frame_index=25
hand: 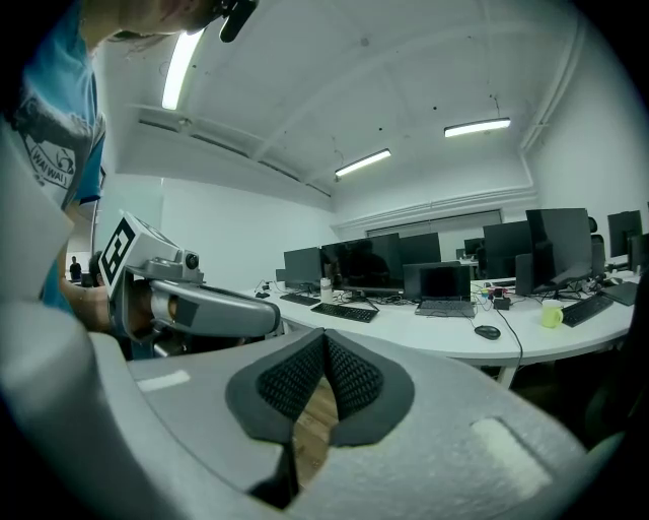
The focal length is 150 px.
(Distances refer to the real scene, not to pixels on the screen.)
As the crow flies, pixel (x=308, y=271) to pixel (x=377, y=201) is 3.24 m.
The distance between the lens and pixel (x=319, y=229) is 4.12 m.
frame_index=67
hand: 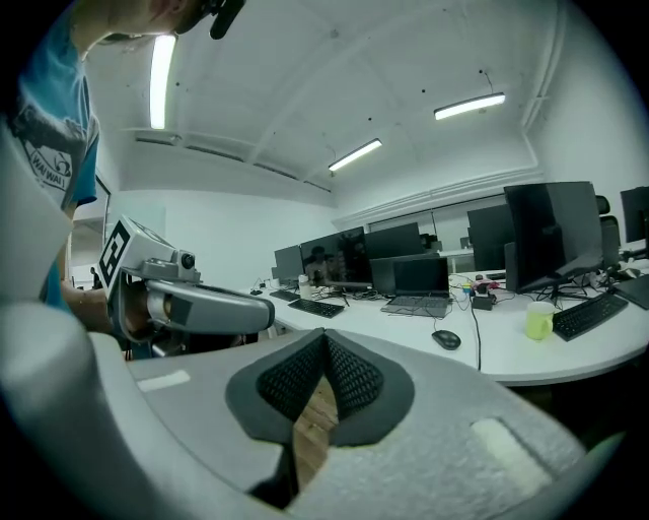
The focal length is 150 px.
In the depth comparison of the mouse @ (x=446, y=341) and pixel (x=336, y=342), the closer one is pixel (x=336, y=342).
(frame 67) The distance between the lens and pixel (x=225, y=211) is 2.50 m.
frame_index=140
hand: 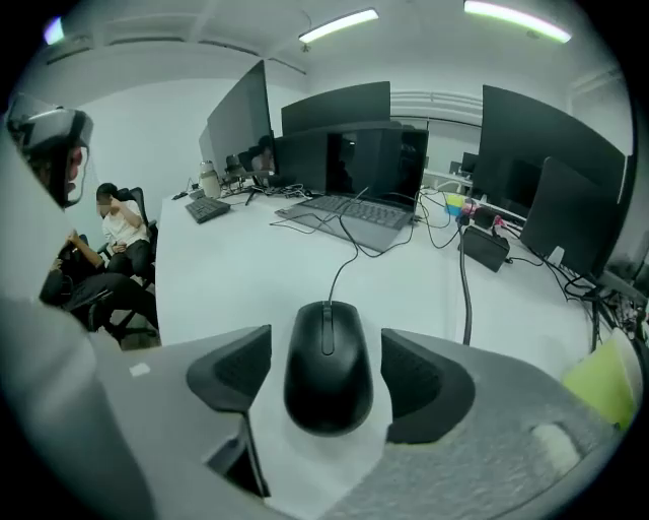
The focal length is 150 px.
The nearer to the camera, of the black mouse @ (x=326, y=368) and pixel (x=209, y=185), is the black mouse @ (x=326, y=368).
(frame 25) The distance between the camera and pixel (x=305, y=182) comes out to 3.98 m.
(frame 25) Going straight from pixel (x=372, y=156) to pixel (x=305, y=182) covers 2.12 m.
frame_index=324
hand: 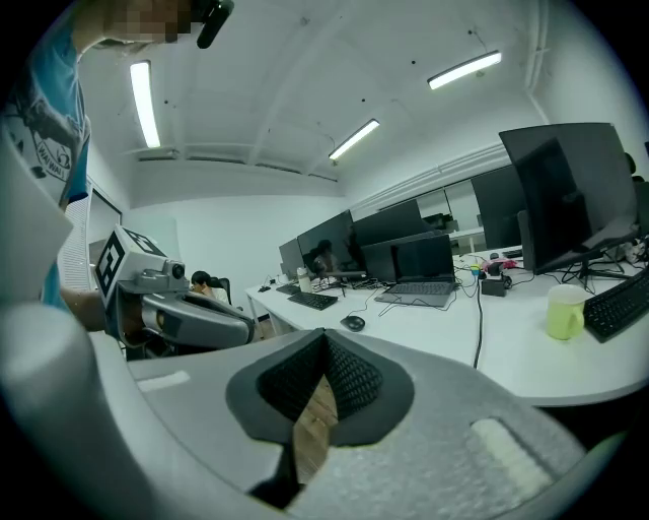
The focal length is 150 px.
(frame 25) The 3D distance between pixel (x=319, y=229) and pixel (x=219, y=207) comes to 2.49 m.
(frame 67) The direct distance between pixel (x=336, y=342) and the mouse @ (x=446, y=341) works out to 0.48 m.
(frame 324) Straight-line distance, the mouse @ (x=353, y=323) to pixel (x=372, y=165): 4.09 m.
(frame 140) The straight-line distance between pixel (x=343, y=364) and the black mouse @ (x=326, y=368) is 0.01 m.
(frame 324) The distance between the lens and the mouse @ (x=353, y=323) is 0.48 m.
